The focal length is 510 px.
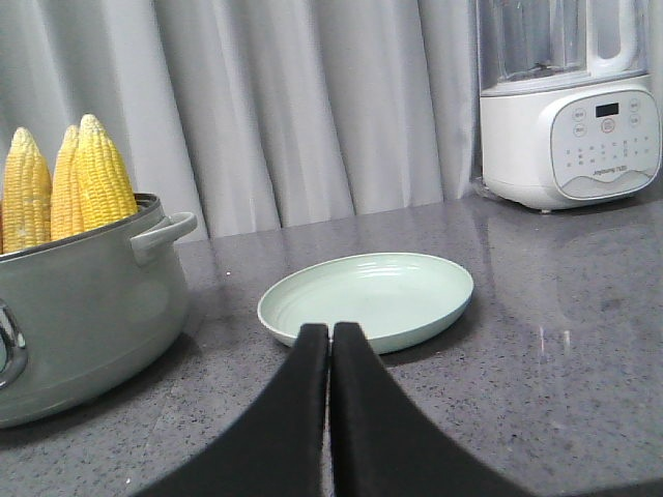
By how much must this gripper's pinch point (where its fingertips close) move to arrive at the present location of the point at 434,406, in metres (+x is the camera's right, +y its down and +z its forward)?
(0.068, 0.085, 0.222)

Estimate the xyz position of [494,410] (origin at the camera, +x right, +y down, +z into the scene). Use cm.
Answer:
(10.4, 11.3, 32.9)

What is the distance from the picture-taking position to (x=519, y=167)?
707 mm

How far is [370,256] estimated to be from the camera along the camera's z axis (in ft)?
1.865

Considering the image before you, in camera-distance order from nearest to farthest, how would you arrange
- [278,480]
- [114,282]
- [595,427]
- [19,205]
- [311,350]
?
1. [278,480]
2. [311,350]
3. [595,427]
4. [114,282]
5. [19,205]

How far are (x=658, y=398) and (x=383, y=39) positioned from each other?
2.153ft

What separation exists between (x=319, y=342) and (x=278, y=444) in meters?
0.035

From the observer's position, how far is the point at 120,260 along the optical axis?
15.69 inches

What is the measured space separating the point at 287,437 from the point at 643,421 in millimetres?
306

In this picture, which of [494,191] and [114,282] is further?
[494,191]

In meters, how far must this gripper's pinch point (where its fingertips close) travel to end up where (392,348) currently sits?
0.285

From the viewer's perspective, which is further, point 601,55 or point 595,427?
point 601,55

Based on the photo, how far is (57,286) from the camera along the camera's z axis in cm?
36.5

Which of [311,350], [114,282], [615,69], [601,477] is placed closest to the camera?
[311,350]

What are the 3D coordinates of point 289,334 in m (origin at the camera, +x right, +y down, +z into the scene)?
(-0.034, 0.082, 0.414)

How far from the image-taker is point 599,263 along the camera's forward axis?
527mm

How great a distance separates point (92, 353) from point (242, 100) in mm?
525

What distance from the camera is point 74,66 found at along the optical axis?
798mm

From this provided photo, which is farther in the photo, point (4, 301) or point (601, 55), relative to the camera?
point (601, 55)

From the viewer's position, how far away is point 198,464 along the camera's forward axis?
0.064 metres

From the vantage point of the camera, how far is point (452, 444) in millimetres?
71

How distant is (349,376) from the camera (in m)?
0.091

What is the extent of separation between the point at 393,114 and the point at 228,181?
0.300 meters

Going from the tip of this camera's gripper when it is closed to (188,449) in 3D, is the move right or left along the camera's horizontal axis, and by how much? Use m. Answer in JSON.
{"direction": "left", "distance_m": 0.094}

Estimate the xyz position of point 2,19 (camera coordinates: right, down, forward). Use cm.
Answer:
(-50.8, -33.2, 79.4)

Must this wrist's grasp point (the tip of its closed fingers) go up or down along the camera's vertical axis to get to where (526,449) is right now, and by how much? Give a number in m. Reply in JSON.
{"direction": "down", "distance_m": 0.092}

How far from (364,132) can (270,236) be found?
23.6 cm
